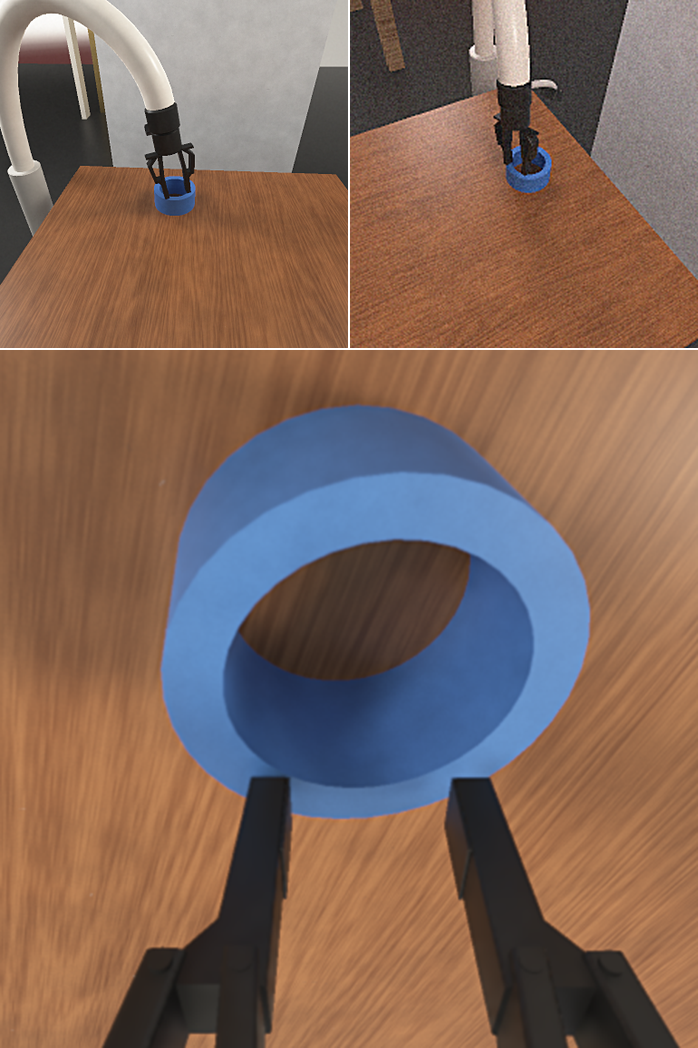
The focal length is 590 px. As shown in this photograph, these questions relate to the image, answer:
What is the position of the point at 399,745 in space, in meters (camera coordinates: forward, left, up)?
(0.179, -0.015, -0.014)

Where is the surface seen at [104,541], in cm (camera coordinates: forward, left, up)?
(15.8, 6.7, 4.3)

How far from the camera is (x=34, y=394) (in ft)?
0.43

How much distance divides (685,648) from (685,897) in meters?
0.20

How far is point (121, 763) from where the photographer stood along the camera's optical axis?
213mm

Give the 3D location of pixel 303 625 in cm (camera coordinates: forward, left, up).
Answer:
(18.7, 1.4, 2.3)

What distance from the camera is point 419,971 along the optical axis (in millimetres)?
361

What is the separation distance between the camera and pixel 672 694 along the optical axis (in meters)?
0.24

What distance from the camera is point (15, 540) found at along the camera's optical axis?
15.3 centimetres

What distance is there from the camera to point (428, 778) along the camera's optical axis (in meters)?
0.17

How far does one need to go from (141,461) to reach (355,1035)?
1.288 ft

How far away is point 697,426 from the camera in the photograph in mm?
164

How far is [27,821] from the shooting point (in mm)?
224

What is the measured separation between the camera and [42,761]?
0.675ft
